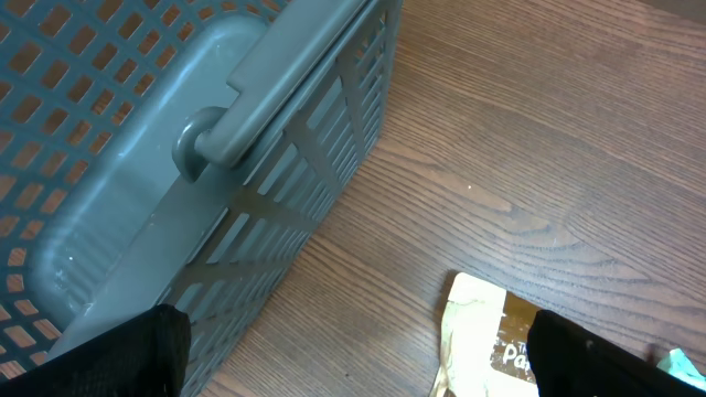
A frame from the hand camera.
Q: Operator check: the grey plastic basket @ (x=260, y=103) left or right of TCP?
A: Should be left.
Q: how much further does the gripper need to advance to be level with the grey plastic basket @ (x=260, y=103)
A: 0.041 m forward.
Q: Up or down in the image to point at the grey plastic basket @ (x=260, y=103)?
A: Direction: up.
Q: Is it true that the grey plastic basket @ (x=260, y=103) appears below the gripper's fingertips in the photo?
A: No.
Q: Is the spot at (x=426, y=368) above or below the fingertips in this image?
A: In the image, the spot at (x=426, y=368) is below the fingertips.
